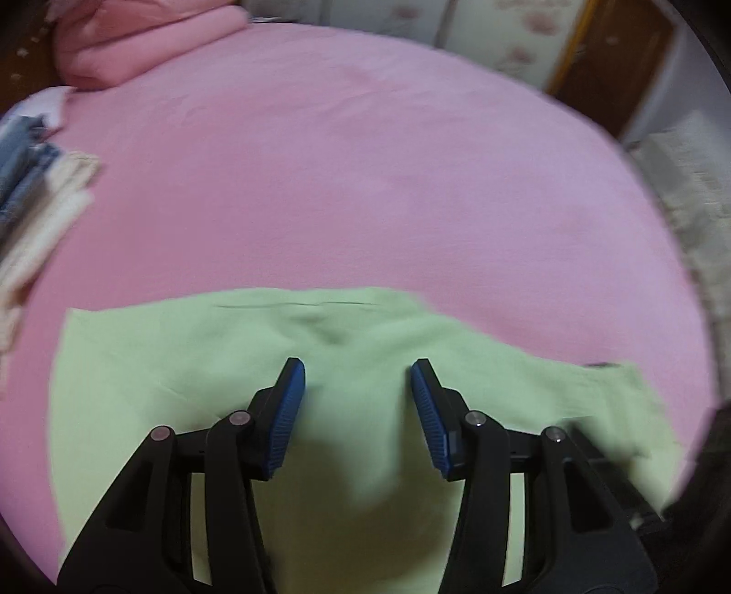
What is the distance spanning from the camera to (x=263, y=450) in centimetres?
6.7

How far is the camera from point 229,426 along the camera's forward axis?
0.232ft

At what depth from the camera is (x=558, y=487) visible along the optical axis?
1.76 inches

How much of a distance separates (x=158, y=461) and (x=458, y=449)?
84 millimetres

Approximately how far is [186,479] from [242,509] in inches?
1.23

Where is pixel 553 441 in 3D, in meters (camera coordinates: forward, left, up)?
(0.062, -0.057, -0.044)

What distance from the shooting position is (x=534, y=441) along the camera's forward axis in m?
0.067

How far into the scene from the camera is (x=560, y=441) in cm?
6.1

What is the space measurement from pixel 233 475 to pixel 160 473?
0.070 ft

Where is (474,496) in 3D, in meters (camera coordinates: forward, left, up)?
(0.047, -0.025, -0.045)

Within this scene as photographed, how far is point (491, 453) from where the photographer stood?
60mm

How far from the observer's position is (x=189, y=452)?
0.061 meters

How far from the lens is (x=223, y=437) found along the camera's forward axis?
6.5cm

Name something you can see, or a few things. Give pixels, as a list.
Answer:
- wide bed (365, 160)
- folded pink blanket (146, 41)
